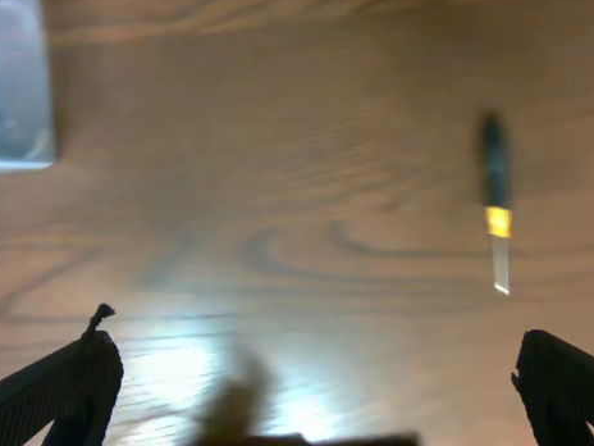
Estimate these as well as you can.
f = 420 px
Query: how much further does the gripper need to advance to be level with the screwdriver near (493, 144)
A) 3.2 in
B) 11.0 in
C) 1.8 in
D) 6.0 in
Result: B)
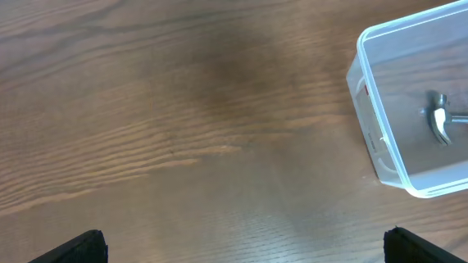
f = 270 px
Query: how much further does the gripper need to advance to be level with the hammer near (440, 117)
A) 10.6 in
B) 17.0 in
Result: A)
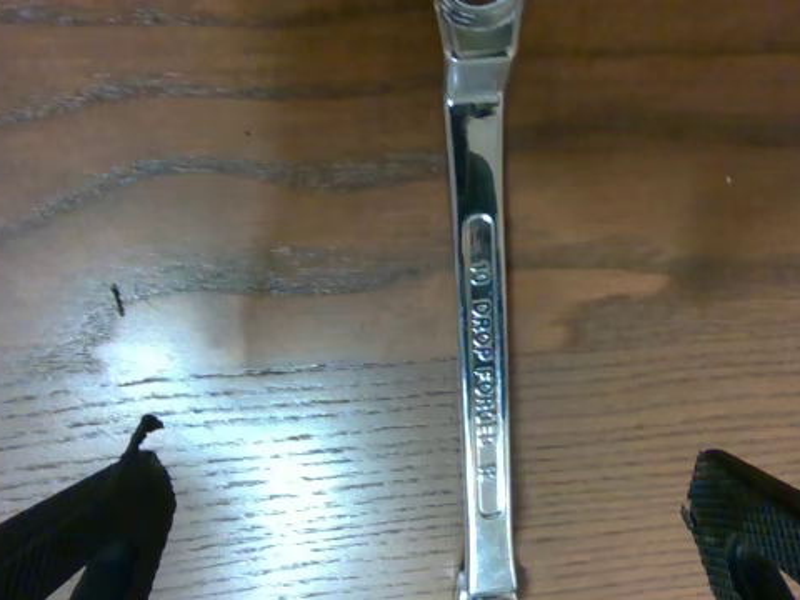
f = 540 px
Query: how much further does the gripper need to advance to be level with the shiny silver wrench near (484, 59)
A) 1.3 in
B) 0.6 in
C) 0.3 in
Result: A)
